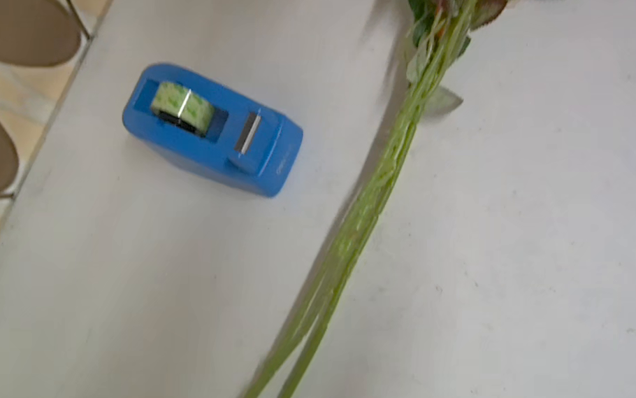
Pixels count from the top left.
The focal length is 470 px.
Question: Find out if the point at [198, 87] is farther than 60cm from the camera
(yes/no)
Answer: no

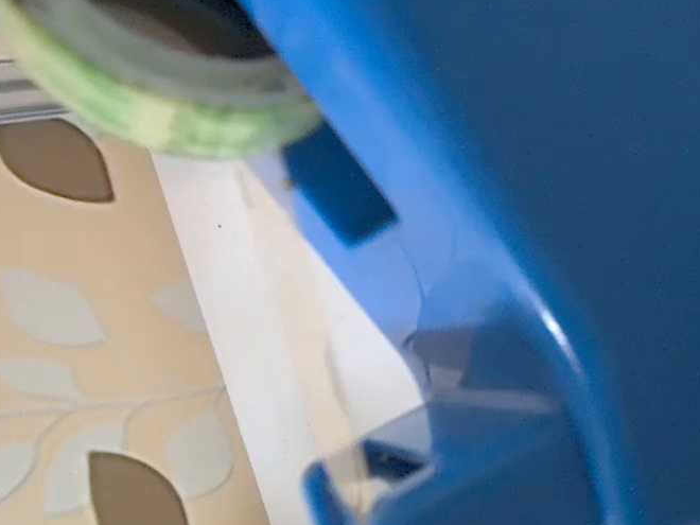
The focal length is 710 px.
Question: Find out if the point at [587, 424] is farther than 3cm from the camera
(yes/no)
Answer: yes

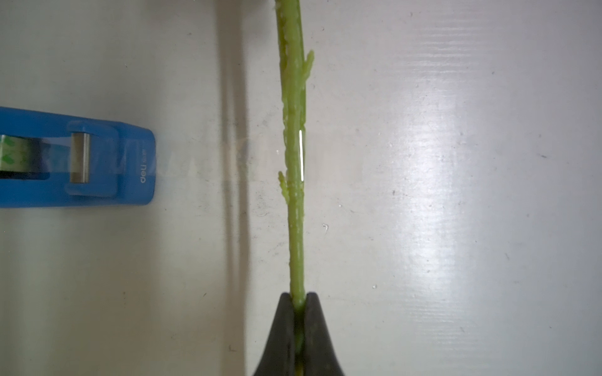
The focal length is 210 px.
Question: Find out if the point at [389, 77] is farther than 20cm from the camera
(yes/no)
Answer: no

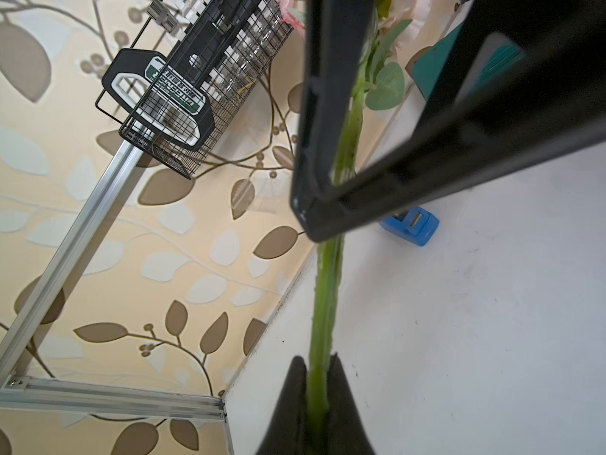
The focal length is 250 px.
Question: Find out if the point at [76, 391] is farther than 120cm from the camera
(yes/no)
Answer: no

